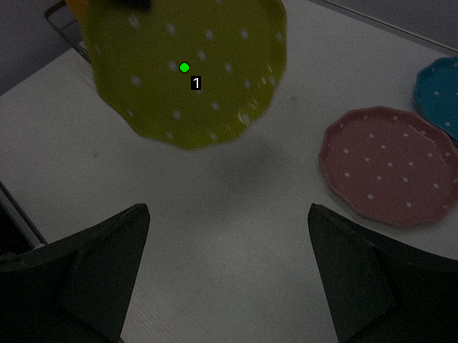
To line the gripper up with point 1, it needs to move 4.0 centimeters to the left.
